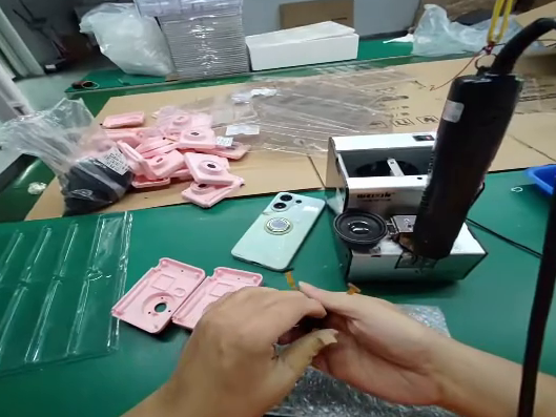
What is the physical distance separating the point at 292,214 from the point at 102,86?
1213 mm

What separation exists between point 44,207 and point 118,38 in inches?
38.40

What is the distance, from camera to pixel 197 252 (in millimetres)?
443

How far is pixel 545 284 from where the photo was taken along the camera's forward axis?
18.5 centimetres

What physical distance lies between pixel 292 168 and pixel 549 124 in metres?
0.539

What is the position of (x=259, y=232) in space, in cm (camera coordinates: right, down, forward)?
(-2.8, 4.2, 46.0)

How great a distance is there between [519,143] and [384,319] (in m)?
0.581

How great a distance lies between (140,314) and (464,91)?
0.409 meters

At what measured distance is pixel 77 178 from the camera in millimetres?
483

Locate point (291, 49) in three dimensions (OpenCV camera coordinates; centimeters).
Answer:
(4.4, -72.9, 106.1)

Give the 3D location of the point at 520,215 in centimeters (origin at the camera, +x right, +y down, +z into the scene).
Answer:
(32.6, 0.9, 47.8)

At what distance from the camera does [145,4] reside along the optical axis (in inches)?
34.05

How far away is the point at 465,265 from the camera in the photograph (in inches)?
14.76

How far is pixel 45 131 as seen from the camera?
435 millimetres

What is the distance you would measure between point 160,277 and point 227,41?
1.056 meters

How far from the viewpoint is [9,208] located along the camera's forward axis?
0.639 metres

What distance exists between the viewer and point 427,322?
0.361 m

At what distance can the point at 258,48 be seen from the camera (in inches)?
41.56
